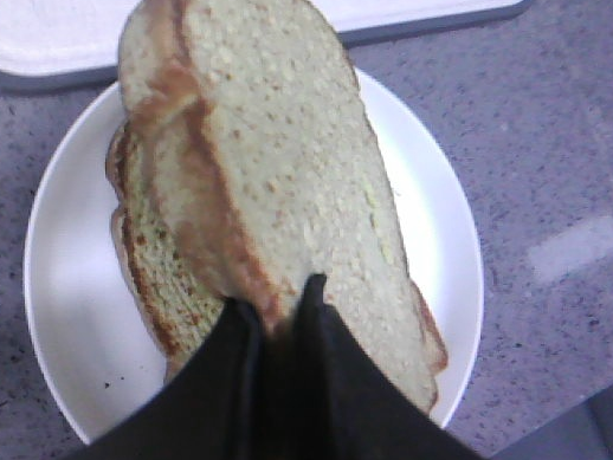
Input: Estimate the camera's range to the spot at (405, 329). In cm, please. Leave out the unit.
Output: 16.5
Input: At what distance from the camera does the spot at (341, 207) appear (cm)? Leave out the unit.
Output: 14.4
Input: Say which is nearer to the lens: the spot at (459, 238) or the spot at (238, 201).
Output: spot at (238, 201)
Input: Quick one: the spot at (43, 28) or the spot at (397, 182), which is farther out from the camera?
Output: spot at (397, 182)
Input: Quick one: depth of the spot at (465, 426) (cm)? Leave out the unit.
Output: 26.4
Input: How far is the spot at (43, 28) located from the spot at (459, 238) (cm)? Leave out the unit.
Output: 19.1
